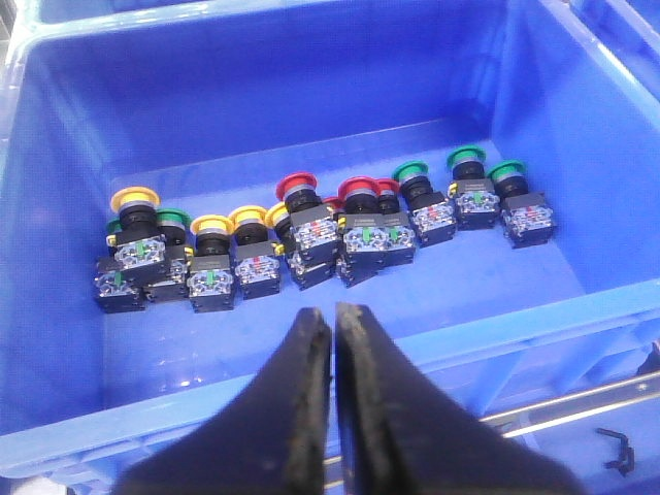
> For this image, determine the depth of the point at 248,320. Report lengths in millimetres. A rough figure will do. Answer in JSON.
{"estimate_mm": 423}
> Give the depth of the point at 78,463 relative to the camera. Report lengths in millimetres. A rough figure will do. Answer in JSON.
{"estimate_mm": 239}
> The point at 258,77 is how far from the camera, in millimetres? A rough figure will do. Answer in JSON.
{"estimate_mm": 460}
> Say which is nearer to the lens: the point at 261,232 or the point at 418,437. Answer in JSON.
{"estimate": "point at 418,437"}
